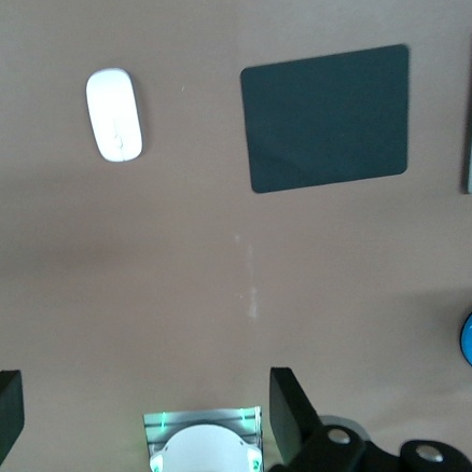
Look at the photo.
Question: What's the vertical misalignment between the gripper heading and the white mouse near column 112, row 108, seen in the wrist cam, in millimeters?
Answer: Up 167 millimeters.

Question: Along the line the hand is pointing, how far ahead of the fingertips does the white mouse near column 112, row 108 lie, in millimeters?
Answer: 371 millimeters.

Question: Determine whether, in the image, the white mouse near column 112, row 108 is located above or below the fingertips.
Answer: Above.

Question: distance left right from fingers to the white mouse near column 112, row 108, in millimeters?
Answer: Left 68 millimeters.

